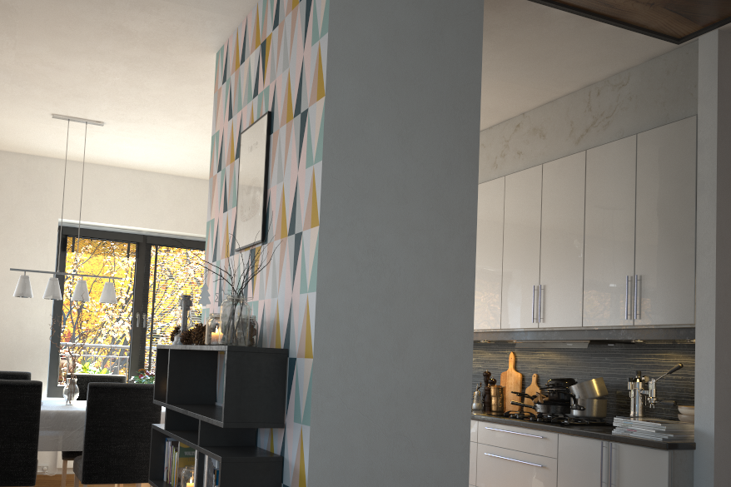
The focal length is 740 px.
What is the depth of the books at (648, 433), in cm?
358.9
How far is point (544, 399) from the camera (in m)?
4.609
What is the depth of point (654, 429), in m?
3.627
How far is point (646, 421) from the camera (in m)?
3.639
